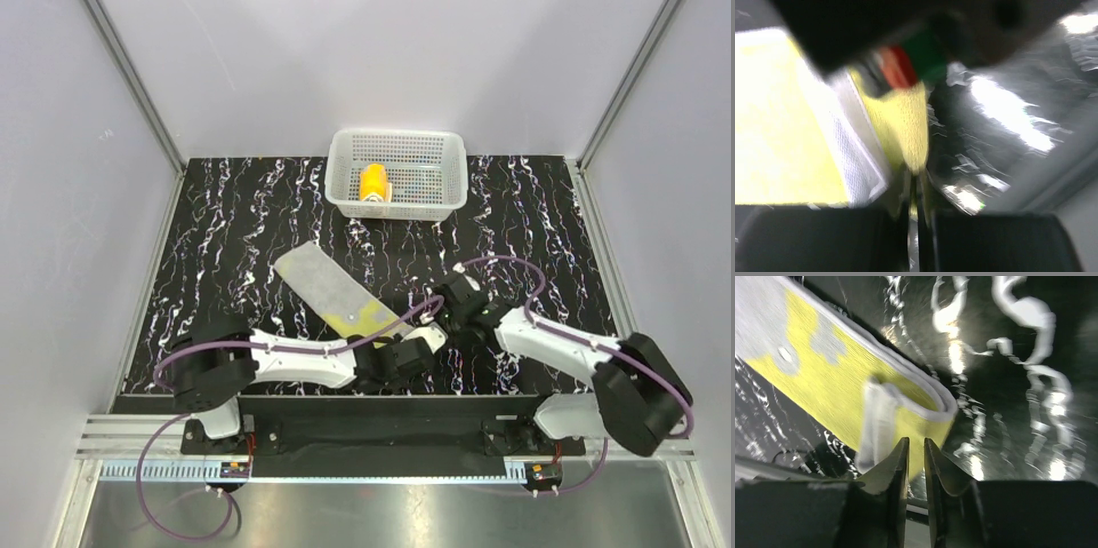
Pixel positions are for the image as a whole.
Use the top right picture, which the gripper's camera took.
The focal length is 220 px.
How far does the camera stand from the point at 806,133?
0.513 feet

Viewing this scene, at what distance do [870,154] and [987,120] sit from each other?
0.262 feet

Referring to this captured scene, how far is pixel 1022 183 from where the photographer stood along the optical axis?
15.4cm

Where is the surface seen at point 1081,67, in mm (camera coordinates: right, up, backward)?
(96, 41, -129)

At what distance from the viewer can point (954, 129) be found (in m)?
0.148

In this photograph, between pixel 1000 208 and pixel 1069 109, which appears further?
pixel 1069 109

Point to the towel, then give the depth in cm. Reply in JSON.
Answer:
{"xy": [911, 136], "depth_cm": 13.6}

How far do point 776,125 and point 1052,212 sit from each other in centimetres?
20.9

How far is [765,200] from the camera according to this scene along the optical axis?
183 millimetres

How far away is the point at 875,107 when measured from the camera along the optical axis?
0.461ft

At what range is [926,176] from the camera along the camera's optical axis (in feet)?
0.364

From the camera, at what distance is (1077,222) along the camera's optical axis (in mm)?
153

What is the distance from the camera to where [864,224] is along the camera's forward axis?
0.032 metres

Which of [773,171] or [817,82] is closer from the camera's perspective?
[817,82]

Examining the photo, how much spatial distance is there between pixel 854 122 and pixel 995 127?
9.2cm

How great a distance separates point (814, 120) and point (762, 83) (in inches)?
1.79

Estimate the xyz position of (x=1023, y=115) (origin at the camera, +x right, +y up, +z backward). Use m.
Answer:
(0.068, 0.015, -0.140)

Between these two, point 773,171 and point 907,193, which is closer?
point 907,193
